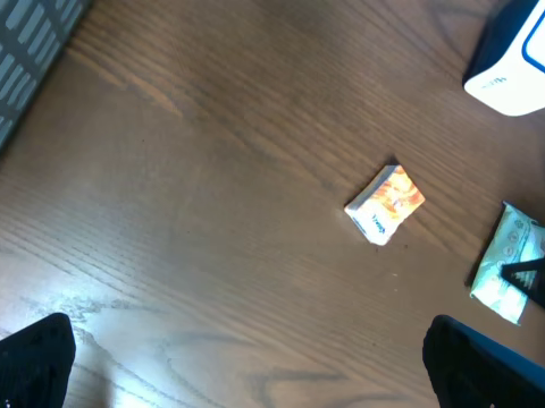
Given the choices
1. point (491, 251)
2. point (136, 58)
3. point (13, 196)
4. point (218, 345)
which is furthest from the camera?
point (491, 251)

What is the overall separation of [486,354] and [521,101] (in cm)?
46.1

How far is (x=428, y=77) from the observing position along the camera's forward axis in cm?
44.3

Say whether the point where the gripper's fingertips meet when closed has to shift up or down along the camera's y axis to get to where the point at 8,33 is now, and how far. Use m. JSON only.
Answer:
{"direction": "up", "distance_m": 0.156}

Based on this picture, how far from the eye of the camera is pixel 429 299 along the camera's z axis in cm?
45.1

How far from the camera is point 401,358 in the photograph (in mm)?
442

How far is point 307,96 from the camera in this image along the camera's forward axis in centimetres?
39.9

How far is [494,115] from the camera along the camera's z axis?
1.551ft

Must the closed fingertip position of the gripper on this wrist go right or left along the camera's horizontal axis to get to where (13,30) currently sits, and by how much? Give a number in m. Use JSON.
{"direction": "left", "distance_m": 0.180}

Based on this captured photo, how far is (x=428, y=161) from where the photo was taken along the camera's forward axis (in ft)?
1.463

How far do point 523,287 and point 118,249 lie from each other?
414 millimetres

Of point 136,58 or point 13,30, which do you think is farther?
point 136,58

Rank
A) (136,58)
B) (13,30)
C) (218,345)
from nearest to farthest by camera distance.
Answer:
(13,30)
(136,58)
(218,345)

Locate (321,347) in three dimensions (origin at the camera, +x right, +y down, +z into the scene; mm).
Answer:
(54, 159, 411)

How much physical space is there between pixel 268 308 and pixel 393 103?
270 millimetres

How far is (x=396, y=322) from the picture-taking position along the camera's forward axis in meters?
0.438

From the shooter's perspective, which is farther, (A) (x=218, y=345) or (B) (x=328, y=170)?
(B) (x=328, y=170)

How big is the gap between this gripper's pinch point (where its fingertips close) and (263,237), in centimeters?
29.3

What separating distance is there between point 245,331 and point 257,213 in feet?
0.408

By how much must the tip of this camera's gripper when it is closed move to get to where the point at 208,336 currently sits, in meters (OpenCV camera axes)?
(-0.058, 0.101, 0.278)

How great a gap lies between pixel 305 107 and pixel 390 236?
16.5 centimetres

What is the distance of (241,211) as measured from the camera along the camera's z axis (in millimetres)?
380

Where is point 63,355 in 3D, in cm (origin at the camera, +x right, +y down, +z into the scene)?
(-5.2, 3.8, 8.8)

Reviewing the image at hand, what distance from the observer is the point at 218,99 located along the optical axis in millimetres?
370

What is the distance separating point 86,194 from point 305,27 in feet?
0.929

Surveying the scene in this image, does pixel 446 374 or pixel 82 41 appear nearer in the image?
pixel 446 374

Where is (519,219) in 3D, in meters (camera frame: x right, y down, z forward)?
(0.313, 0.020, 0.487)
